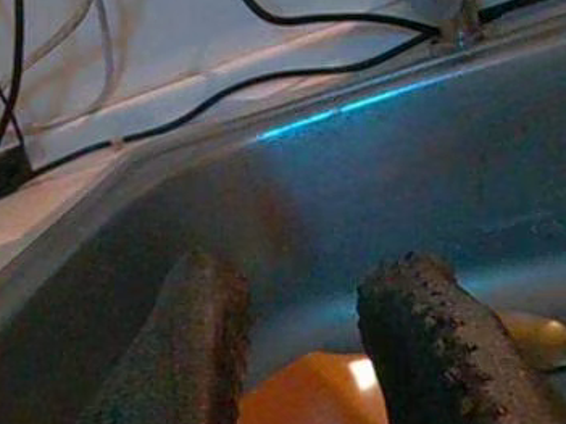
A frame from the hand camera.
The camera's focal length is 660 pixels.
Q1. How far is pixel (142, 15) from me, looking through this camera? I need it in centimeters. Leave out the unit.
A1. 53.6

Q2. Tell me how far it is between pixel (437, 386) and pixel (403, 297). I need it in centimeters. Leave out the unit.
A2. 1.7

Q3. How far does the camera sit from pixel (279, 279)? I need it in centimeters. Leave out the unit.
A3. 46.7

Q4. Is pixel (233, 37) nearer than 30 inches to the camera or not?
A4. Yes

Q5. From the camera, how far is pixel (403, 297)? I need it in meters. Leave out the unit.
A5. 0.086

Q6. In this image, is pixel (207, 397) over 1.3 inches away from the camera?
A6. Yes

